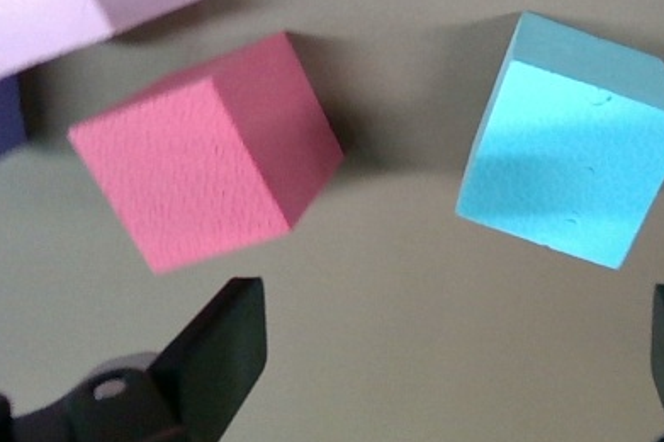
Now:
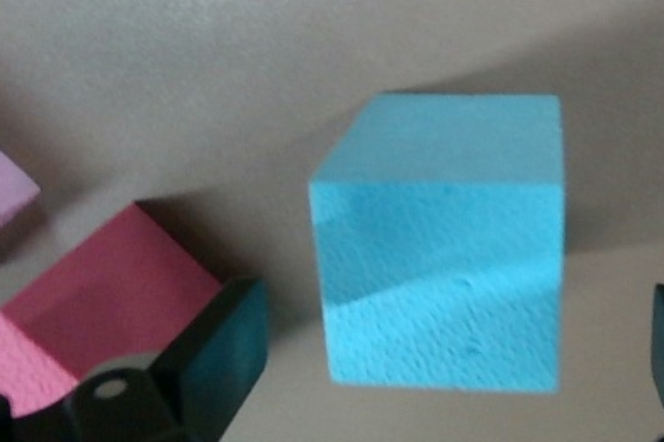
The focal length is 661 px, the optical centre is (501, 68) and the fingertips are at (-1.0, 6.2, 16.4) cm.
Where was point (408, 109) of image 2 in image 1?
[556, 31]
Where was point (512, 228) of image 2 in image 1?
[643, 139]
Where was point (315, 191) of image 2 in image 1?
[512, 67]
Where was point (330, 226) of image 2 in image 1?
[512, 96]
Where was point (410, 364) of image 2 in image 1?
[521, 217]
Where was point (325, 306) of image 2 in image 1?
[475, 156]
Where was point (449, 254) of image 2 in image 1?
[590, 144]
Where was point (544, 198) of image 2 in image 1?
out of view
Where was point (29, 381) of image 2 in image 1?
[207, 142]
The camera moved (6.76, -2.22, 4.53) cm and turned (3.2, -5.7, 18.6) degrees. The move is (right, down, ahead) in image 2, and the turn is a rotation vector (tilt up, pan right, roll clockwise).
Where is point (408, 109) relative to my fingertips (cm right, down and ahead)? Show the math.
Match in image 1: (556, 31)
Lens distortion: small
Without the rotation = (556, 31) rotated by (-3.2, 5.7, -18.6) degrees = (613, 41)
Shift in x = 613 - 408 = 205 px
Pixels from centre = 613 - 501 = 112 px
Depth = (focal length · move right - pixels from centre · move ahead) / shift = (661 · 6.76 - 112 · 4.53) / 205 = (4468.36 - 507.36) / 205 = 3961 / 205 = 19.3 cm
Right of the camera = (x - centre x) · depth / focal length = (408 - 501) · 19.3 / 661 = -2.7 cm
Down from the camera = (y - centre y) · depth / focal length = (109 - 68) · 19.3 / 661 = 1.2 cm
Offset = (right, down, depth) - fingertips = (-2.7, 1.2, 19.3) - (-1.0, 6.2, 16.4) = (-1.7, -5.0, 2.9) cm
Between the fingers? no
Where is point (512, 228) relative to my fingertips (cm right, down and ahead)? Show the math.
Match in image 1: (643, 139)
Lens distortion: small
Without the rotation = (643, 139) rotated by (-3.2, 5.7, -18.6) degrees = (735, 117)
Shift in x = 735 - 512 = 223 px
Pixels from centre = 735 - 501 = 234 px
Depth = (focal length · move right - pixels from centre · move ahead) / shift = (661 · 6.76 - 234 · 4.53) / 223 = (4468.36 - 1060.02) / 223 = 3408.34 / 223 = 15.3 cm
Right of the camera = (x - centre x) · depth / focal length = (512 - 501) · 15.3 / 661 = 0.3 cm
Down from the camera = (y - centre y) · depth / focal length = (228 - 68) · 15.3 / 661 = 3.7 cm
Offset = (right, down, depth) - fingertips = (0.3, 3.7, 15.3) - (-1.0, 6.2, 16.4) = (1.3, -2.5, -1.1) cm
Between the fingers? no
